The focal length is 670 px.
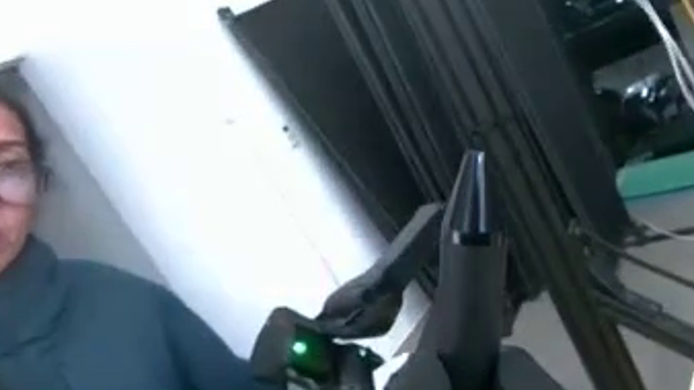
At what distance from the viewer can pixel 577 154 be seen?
3.096m

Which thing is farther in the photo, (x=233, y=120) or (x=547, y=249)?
(x=233, y=120)

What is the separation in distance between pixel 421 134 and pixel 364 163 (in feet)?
1.229

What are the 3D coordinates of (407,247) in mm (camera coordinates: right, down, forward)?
(71, 61, 760)

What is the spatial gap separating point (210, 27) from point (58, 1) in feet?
2.249

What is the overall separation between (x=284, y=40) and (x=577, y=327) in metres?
2.724

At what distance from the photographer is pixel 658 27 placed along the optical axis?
3116 millimetres

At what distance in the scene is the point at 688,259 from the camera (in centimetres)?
260.1

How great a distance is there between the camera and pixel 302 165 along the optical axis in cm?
325.4

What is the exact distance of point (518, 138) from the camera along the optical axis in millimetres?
540

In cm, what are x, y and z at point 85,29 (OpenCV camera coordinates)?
(-118.1, -74.0, 319.7)

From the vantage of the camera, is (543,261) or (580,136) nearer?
(543,261)

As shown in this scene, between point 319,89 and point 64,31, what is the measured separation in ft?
3.885

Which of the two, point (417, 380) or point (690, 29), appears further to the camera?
point (690, 29)

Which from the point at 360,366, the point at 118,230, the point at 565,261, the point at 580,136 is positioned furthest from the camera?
the point at 118,230

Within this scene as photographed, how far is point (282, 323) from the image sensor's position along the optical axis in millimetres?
693

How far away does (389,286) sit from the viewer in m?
0.728

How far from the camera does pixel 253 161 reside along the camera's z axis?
3.267 metres

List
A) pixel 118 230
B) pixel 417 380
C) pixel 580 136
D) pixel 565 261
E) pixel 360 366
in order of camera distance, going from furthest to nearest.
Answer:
pixel 118 230 > pixel 580 136 > pixel 360 366 > pixel 565 261 > pixel 417 380

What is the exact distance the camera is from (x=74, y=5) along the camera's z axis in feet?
10.425

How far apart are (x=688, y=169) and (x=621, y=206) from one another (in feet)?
1.394

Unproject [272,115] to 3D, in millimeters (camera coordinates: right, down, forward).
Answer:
(-343, -362, 3204)

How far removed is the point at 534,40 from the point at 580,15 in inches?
19.85
